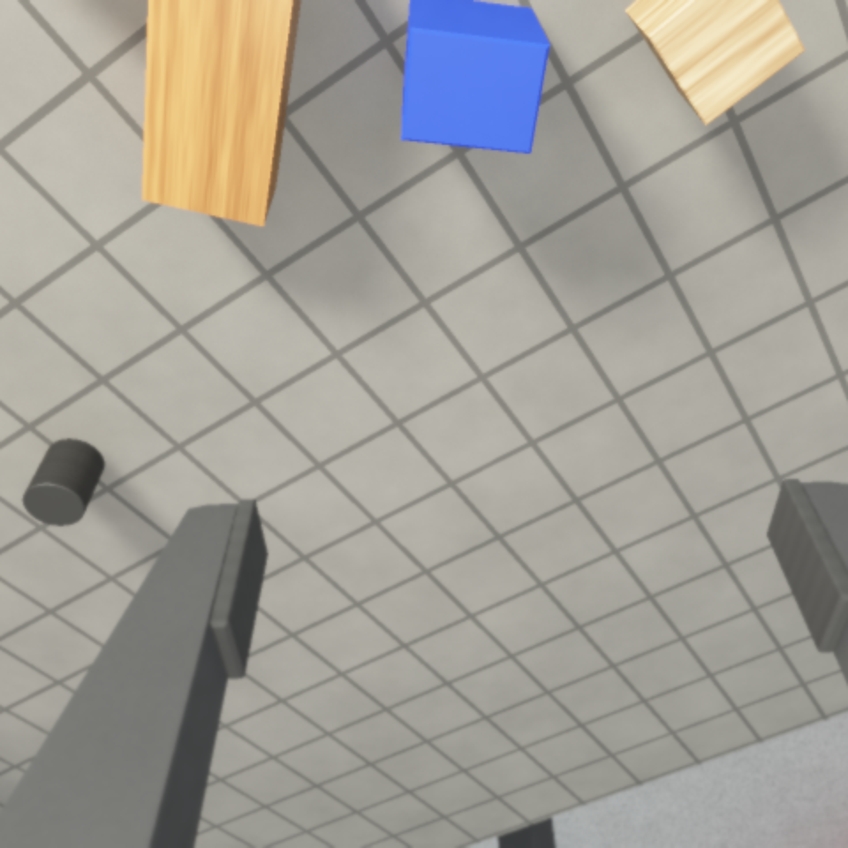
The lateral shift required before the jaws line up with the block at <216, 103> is 0.08 m to the left.
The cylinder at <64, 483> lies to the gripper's left.
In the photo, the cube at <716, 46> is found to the right of the gripper.
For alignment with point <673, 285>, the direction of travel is right.
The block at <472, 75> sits 0.19 m from the gripper's fingertips.
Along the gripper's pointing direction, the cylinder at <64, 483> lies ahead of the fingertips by 0.21 m.
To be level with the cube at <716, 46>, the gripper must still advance 0.21 m.
